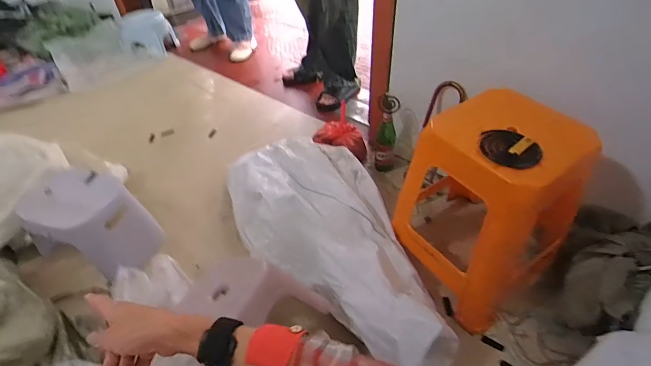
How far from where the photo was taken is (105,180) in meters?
1.14

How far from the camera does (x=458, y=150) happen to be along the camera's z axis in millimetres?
796

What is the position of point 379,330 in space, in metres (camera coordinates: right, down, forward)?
(0.122, 0.333, 0.841)

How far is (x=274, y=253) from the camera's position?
1096 millimetres

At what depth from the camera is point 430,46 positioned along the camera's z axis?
3.846 feet

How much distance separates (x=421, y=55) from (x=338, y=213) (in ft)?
1.93

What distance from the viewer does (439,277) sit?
104.0 centimetres

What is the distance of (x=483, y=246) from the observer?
90.6 centimetres

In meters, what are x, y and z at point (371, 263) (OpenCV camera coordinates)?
(0.122, 0.213, 0.989)

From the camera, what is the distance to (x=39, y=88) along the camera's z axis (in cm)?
216.8

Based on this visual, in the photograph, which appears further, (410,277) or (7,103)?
(7,103)

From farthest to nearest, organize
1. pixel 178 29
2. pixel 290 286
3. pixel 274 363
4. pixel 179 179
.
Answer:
pixel 178 29, pixel 179 179, pixel 290 286, pixel 274 363

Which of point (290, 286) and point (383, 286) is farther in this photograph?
point (383, 286)

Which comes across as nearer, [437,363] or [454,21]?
[437,363]

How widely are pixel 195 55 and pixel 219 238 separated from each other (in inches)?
63.19

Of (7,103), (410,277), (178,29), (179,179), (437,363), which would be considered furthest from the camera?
(178,29)

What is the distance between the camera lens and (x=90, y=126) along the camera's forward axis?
1.84m

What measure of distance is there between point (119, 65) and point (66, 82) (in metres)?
0.29

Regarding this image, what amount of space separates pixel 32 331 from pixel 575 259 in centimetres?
139.2

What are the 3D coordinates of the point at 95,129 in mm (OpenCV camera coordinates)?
(-1124, -260, 1816)

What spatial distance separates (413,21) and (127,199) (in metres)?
1.03

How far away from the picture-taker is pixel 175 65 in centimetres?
224.7

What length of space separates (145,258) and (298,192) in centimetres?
51.0
